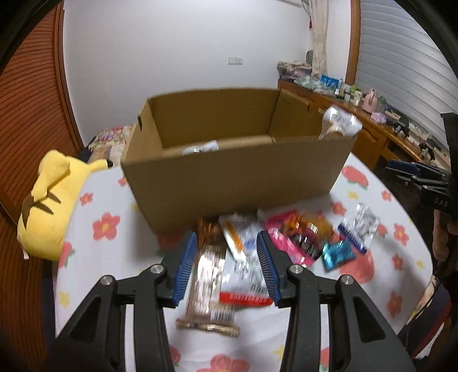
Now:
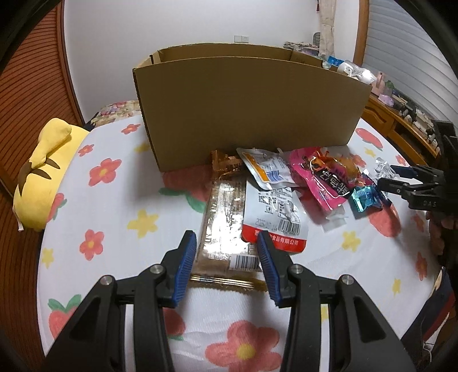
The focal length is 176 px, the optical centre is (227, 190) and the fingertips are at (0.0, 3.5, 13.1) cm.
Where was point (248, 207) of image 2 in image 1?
[225, 276]
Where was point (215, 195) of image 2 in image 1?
[200, 261]
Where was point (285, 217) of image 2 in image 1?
[255, 282]
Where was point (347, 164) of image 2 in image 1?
[320, 226]
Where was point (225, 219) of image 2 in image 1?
[207, 283]
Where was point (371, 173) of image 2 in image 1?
[349, 222]
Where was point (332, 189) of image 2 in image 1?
[303, 252]
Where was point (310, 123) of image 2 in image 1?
[289, 186]
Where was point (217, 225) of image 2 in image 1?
[202, 288]
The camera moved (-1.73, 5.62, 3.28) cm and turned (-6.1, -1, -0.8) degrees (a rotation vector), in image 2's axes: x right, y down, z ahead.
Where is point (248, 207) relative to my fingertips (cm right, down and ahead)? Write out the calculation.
Same point in image 1: (225, 276)
Lens distortion: too large to triangulate
Depth by eye ≈ 13.8 cm
Right of the camera = (x - centre x) * depth / focal length = (248 - 227) * 13.8 / 176 = 1.6 cm
Down from the camera = (y - centre y) * depth / focal length = (207 - 190) * 13.8 / 176 = 1.3 cm
Offset = (right, down, depth) - fingertips = (1.6, 1.3, 13.8) - (0.0, 3.5, 13.1) = (1.6, -2.2, 0.7) cm
Between the fingers? no
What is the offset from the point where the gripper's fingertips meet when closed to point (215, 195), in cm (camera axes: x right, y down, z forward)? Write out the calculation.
Same point in image 1: (200, 261)
Lens distortion: too large to triangulate
Depth by eye ≈ 15.2 cm
Right of the camera = (x - centre x) * depth / focal length = (215 - 227) * 15.2 / 176 = -1.0 cm
Down from the camera = (y - centre y) * depth / focal length = (195 - 190) * 15.2 / 176 = 0.4 cm
Offset = (right, down, depth) - fingertips = (-1.0, 0.4, 15.2) - (0.0, 3.5, 13.1) = (-1.0, -3.1, 2.1) cm
Between the fingers? no
